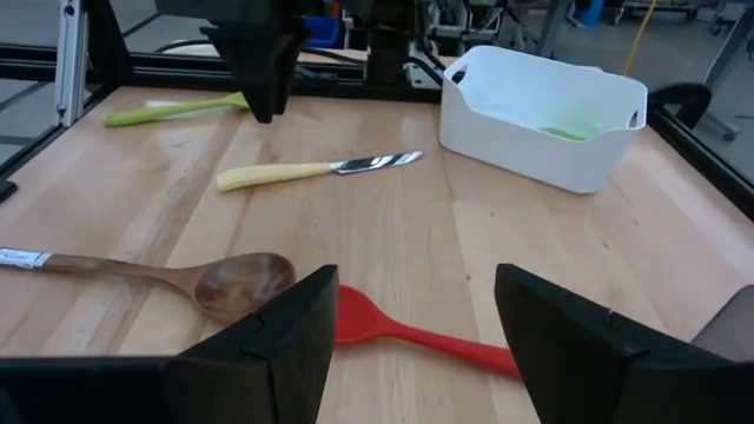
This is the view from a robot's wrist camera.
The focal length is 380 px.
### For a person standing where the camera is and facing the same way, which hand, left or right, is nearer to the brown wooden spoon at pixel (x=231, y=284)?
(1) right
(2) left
(2)

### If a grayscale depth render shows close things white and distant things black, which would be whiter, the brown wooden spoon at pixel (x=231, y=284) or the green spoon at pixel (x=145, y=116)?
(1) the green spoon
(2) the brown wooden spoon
(2)

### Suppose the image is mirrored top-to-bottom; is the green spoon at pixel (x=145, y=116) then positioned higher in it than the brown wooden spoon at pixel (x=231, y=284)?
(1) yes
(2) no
(2)

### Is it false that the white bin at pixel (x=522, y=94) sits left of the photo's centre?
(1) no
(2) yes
(2)

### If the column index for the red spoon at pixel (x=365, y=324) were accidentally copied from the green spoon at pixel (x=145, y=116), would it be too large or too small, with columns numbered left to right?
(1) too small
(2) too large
(1)

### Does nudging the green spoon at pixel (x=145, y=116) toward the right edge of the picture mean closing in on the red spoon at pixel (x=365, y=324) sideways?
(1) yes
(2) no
(1)

